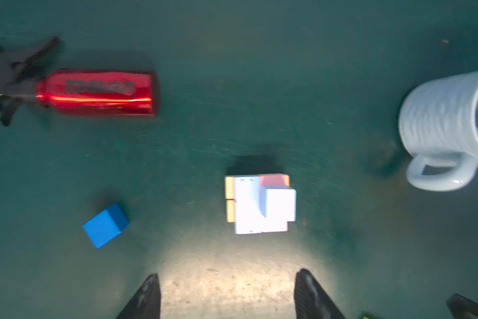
In a 1x2 grid whose cells are indexed by decreasing x, which cell contains the red bottle at pixel [100, 93], column 0 or column 1?
A) column 1
B) column 0

A

Working up from the photo's lower edge, would the red bottle at pixel [100, 93] be met later than the dark blue cube at pixel [106, 225]?
A) yes
B) no

A

Counting pixel columns from the left edge, does the dark blue cube at pixel [106, 225] come after the middle column?
A) yes
B) no

B

Which way, left or right, should the dark blue cube at pixel [106, 225] be pushed, as seen from the camera, to bring it to the middle of the picture?
A) left
B) right

B

